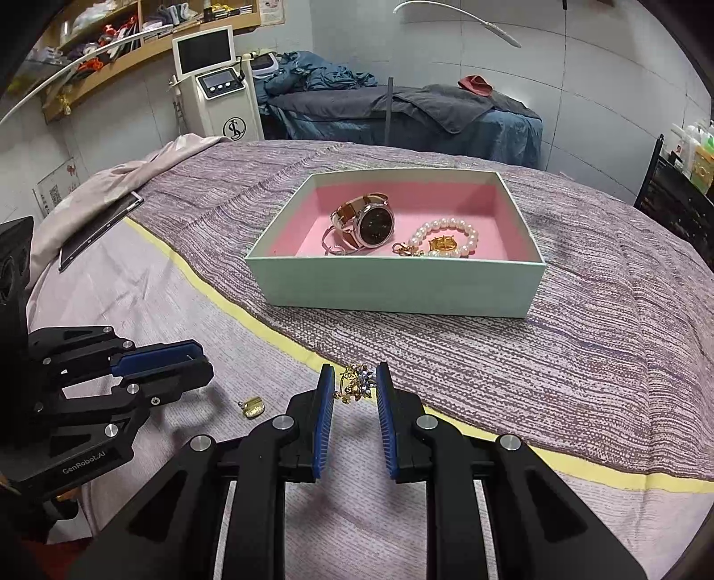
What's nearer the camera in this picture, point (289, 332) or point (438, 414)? Point (438, 414)
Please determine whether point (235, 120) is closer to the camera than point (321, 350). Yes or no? No
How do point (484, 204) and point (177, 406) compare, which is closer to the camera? Point (177, 406)
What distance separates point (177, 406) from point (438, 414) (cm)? 16.6 centimeters
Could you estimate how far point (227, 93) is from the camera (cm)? 97.0 centimeters
